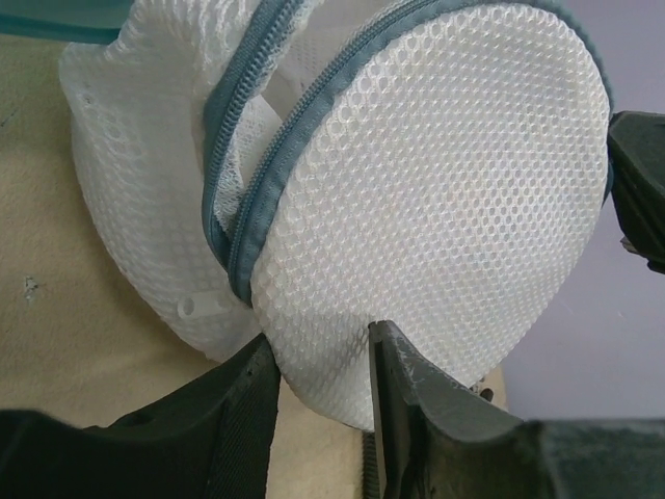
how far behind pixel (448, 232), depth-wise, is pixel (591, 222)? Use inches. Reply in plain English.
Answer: Pixel (591, 222) is 1.1 inches farther back.
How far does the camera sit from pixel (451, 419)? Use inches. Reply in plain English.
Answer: Around 2.9 inches.
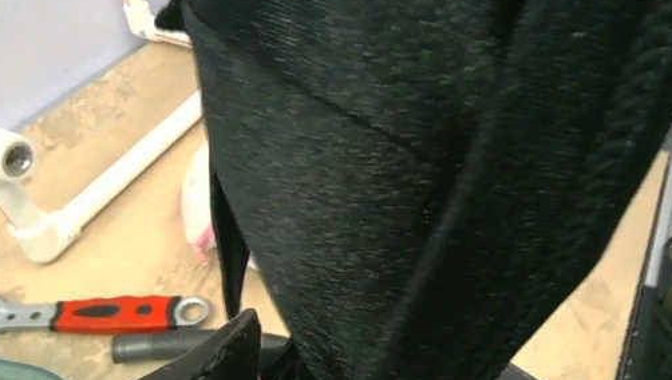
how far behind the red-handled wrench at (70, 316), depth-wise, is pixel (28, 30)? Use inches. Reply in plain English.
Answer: Pixel (28, 30) is 8.4 inches farther back.
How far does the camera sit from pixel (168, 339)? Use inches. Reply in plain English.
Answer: Around 19.1 inches.
